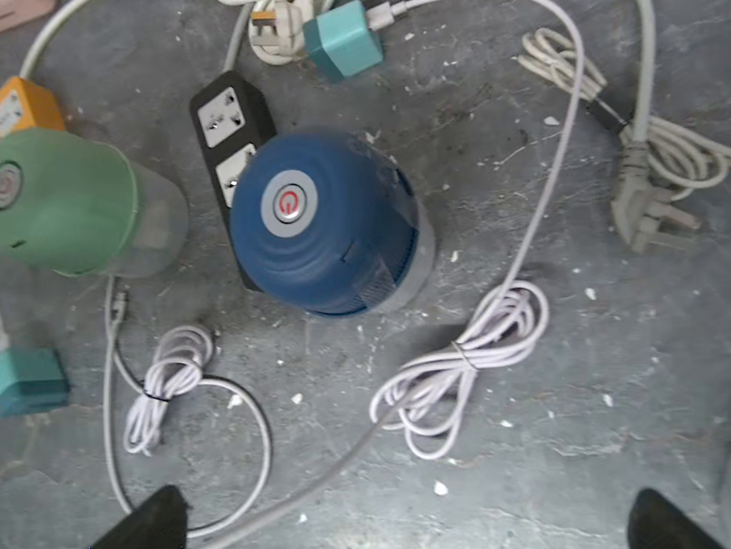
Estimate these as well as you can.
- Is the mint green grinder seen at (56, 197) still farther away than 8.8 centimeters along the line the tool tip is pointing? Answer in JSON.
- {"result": true}
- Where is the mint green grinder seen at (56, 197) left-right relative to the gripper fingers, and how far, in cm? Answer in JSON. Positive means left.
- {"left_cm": 21.3}
